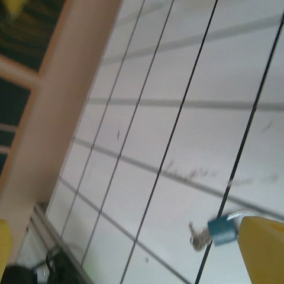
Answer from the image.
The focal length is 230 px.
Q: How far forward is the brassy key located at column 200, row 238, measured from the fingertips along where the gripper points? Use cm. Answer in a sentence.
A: In the pointing direction, the distance still to close between the jaws and the brassy key located at column 200, row 238 is 11.1 cm.
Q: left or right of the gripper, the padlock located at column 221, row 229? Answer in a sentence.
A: To center on the padlock located at column 221, row 229, the arm must translate right.
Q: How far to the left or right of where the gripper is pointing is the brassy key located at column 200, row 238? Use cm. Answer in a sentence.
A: The left/right displacement of the brassy key located at column 200, row 238 relative to the tool tip is 8.5 cm to the right.
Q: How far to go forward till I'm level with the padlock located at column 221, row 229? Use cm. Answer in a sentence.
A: Depth-wise, along the approach, the padlock located at column 221, row 229 lies in front of the fingers by 10.0 cm.
